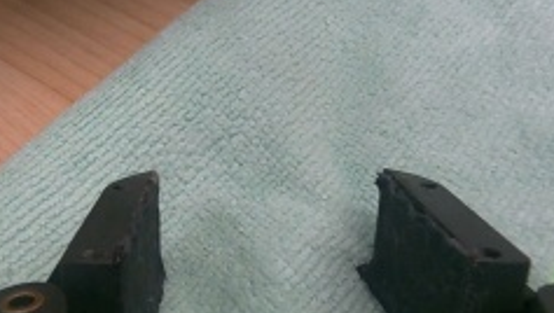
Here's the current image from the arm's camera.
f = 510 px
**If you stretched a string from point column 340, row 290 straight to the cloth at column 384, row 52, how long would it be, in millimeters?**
About 75 mm.

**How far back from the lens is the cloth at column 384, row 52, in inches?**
It's 5.7 in away.

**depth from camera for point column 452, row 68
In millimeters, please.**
It's 137 mm away.

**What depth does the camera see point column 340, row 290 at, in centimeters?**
Its depth is about 9.4 cm.

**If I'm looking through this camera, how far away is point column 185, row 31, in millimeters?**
Point column 185, row 31 sits about 160 mm away.

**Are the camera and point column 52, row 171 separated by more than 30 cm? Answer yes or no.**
No.

